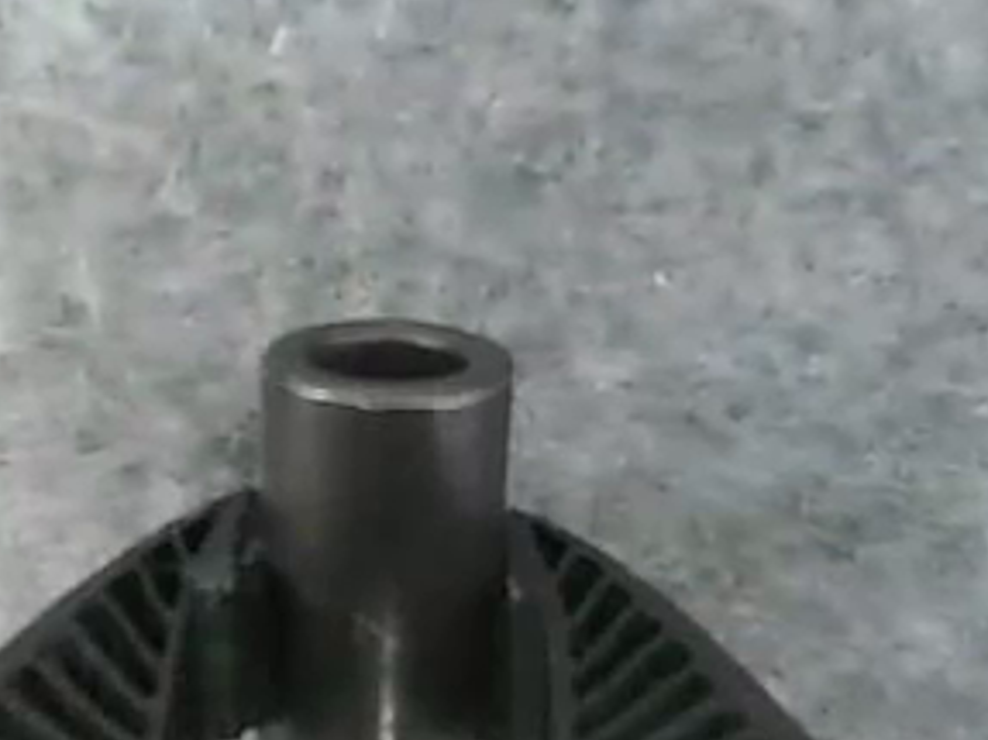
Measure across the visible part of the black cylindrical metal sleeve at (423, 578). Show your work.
Physical size ≈ 1.7 cm
Opposite edges: (282, 577), (502, 579)
Apparent size = sqrt((502 - 282)^2 + (579 - 577)^2) = 220 px
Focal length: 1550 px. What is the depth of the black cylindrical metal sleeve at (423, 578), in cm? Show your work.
Depth = focal length * physical size / apparent size = 1550 * 1.7 / 220 = 12.0 cm
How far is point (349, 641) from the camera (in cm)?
11.8
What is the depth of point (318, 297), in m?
0.14
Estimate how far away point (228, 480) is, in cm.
14.2
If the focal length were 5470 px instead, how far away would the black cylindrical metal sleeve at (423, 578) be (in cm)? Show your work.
Depth = focal length * physical size / apparent size = 5470 * 1.7 / 220 = 42.3 cm
